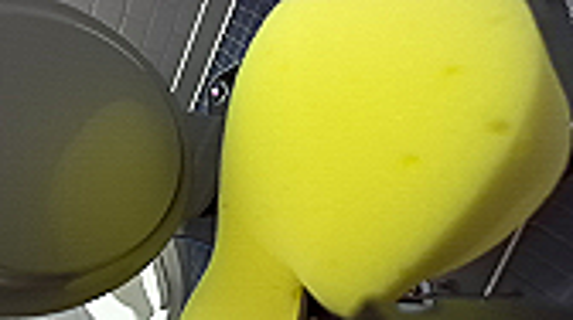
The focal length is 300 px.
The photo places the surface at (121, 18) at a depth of 39.8 inches.
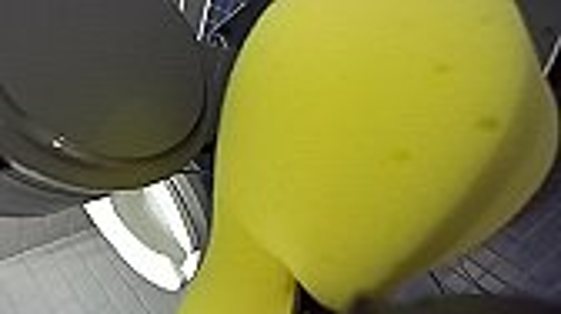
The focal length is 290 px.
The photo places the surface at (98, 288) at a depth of 43.2 inches.
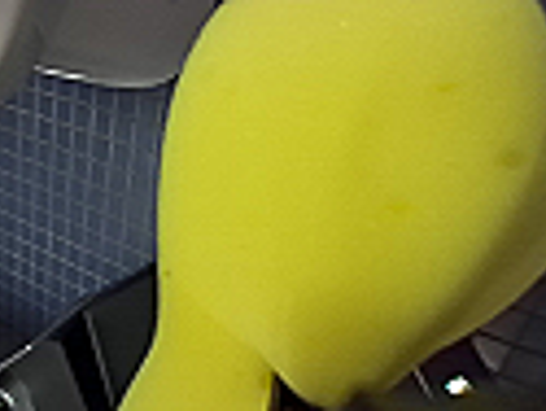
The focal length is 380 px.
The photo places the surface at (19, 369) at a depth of 21.0 inches.
